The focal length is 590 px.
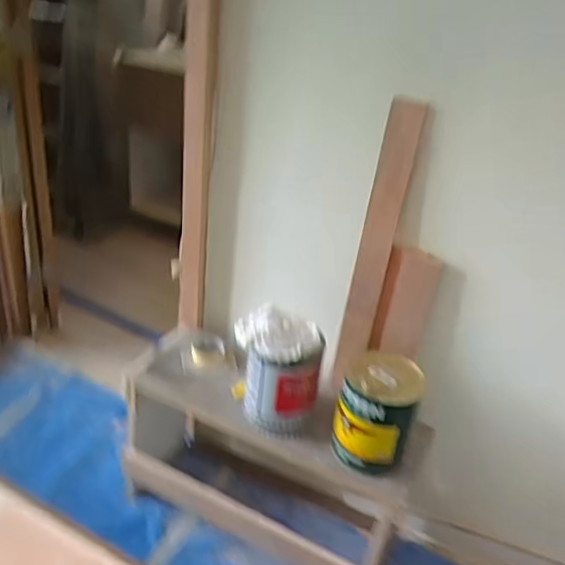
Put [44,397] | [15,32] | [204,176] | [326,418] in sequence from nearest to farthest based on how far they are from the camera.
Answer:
1. [326,418]
2. [204,176]
3. [15,32]
4. [44,397]

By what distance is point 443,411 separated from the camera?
4.958 feet

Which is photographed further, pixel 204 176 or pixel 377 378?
pixel 204 176

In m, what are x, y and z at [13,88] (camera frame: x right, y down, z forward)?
(-0.754, -0.543, 1.654)

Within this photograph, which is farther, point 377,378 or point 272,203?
point 272,203

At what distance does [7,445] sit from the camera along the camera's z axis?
5.599 ft

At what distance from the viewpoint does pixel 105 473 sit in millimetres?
1636

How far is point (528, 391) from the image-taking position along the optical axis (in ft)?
4.87

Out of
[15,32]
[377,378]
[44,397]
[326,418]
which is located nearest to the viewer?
[377,378]

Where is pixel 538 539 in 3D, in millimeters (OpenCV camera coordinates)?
(637, 639, 1468)

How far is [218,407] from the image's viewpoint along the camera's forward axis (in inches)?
54.20

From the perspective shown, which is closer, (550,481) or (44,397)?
(550,481)

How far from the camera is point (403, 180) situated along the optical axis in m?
1.21

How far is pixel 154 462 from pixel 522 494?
93.1cm

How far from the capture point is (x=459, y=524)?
1.52m

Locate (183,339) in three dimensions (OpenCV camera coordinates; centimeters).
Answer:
(-24.8, 14.2, 147.7)

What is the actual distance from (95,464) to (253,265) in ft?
2.36

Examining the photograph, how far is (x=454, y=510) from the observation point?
1.52m

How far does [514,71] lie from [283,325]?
636mm

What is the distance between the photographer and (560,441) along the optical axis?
1.48 m

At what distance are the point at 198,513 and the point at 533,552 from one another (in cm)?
84.1

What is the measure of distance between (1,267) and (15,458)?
604mm

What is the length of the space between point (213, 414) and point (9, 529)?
0.46 m
